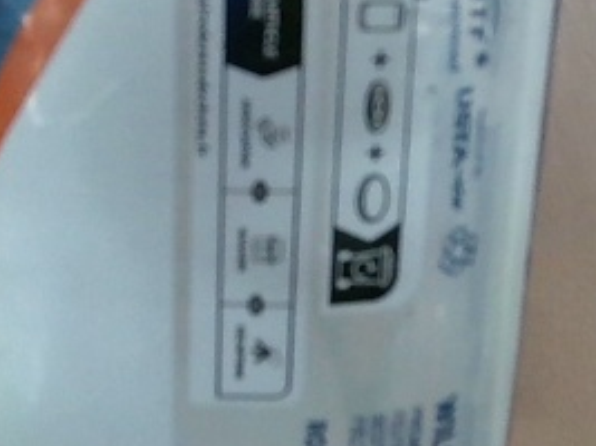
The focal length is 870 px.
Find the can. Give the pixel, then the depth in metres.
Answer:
(246, 148), 0.078 metres

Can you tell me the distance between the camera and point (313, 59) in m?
0.077

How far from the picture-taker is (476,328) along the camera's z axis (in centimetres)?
9.3

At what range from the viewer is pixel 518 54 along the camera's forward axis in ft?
0.285

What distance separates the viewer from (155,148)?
0.257ft

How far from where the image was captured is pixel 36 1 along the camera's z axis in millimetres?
76

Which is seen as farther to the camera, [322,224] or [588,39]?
[588,39]

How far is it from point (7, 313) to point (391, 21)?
0.047 metres

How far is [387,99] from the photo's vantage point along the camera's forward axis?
0.261 feet

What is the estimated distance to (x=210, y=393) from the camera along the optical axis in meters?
0.085

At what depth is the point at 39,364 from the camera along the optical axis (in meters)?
0.086

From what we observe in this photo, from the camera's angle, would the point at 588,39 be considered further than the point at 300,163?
Yes

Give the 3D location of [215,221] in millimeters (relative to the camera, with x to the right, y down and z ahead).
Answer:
(-8, 0, 80)

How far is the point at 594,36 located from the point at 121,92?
0.139 m

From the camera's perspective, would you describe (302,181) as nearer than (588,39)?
Yes

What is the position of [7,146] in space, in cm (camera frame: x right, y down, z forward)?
(-2.7, -0.7, 8.1)

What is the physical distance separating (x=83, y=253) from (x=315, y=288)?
0.022 meters
